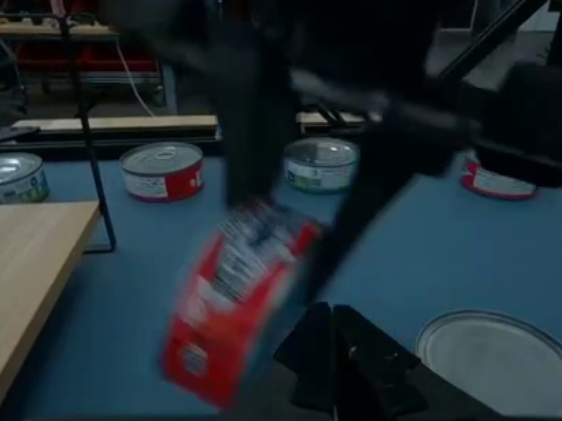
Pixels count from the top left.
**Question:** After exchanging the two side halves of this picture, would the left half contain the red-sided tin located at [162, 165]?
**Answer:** No.

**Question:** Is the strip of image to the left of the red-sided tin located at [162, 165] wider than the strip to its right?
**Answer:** No.

